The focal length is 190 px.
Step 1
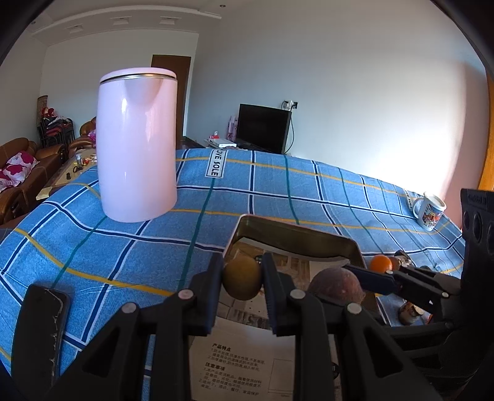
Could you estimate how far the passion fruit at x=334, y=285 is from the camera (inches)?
4.5
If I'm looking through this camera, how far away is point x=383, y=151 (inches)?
39.1
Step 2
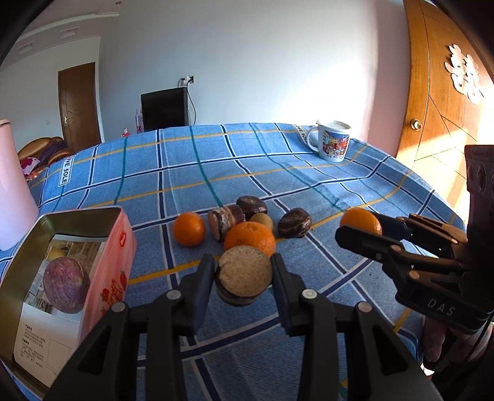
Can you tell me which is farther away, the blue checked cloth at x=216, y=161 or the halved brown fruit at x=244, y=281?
blue checked cloth
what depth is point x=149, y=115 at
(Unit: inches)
64.9
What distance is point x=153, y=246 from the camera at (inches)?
7.2
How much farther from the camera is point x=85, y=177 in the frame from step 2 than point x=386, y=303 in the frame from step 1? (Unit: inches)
4.7
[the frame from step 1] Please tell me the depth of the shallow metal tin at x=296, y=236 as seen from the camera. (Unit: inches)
8.7
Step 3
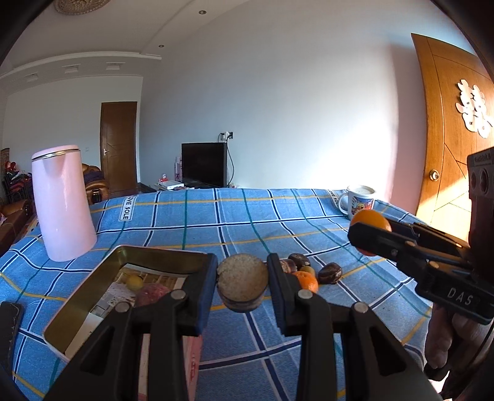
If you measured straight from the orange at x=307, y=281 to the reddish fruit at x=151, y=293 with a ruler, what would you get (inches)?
7.2
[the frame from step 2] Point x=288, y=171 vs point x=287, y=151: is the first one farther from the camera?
nope
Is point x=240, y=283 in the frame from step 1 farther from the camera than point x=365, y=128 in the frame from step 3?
nope
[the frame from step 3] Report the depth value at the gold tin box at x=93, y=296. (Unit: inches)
6.5
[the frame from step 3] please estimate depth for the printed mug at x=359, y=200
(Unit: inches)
18.1
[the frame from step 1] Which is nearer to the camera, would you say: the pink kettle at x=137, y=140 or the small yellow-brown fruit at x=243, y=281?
small yellow-brown fruit
